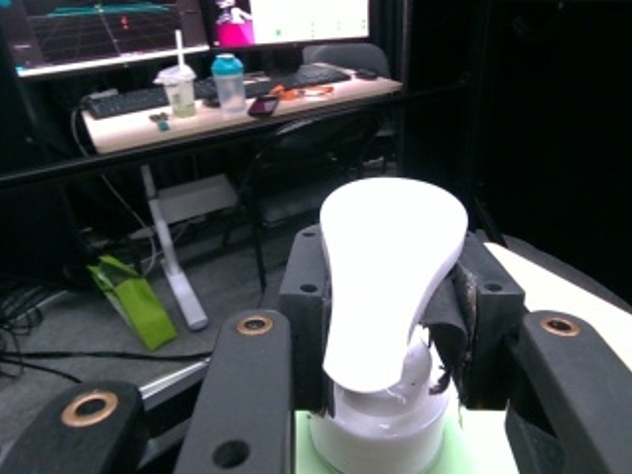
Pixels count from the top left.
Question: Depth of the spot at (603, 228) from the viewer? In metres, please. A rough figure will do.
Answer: Approximately 1.2 metres.

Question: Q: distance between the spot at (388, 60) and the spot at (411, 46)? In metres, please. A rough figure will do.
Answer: Approximately 1.0 metres.

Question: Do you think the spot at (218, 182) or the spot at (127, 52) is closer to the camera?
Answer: The spot at (127, 52).

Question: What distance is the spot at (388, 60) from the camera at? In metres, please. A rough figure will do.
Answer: Approximately 2.4 metres.

